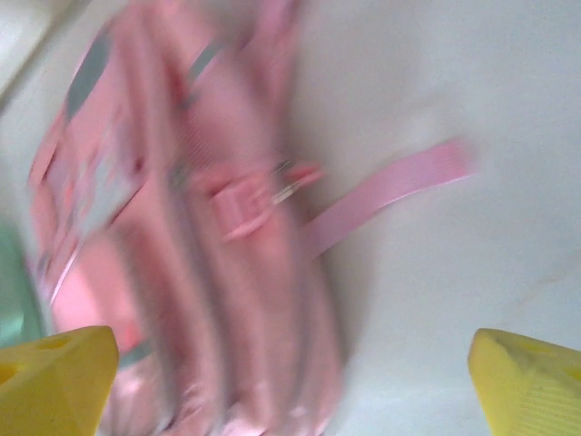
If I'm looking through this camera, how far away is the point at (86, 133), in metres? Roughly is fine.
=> 0.33
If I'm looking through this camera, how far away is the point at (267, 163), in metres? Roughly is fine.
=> 0.24
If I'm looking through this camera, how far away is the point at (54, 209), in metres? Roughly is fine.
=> 0.41
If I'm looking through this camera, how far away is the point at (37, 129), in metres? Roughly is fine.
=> 0.51
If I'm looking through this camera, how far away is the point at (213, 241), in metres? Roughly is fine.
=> 0.23
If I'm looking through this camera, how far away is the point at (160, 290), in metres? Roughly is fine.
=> 0.23
